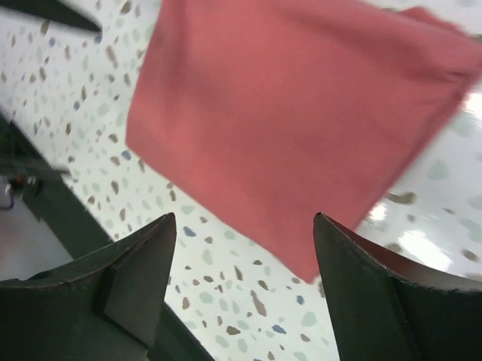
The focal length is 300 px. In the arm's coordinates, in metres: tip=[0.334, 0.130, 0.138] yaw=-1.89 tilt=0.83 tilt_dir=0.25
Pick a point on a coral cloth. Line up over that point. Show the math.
Coral cloth: pixel (283, 110)
Going straight down, the gripper lands at: (314, 183)
Error right in the image ≈ -0.031 m
Error up in the image ≈ 0.058 m
Image right, in the arm's axes = (cos(yaw), sin(yaw)) = (cos(-1.89), sin(-1.89)) = (-0.314, -0.949)
Image up, in the arm's axes = (-sin(yaw), cos(yaw)) = (0.949, -0.314)
Move = error right × image right + error up × image up = -0.031 × (-0.314, -0.949) + 0.058 × (0.949, -0.314) = (0.065, 0.011) m
New position = tip + move = (0.334, 0.130) + (0.065, 0.011) = (0.399, 0.141) m
Distance to move = √(0.065² + 0.011²) = 0.066 m
Lined up already (within 0.02 m)? 0.066 ≥ 0.02, so no
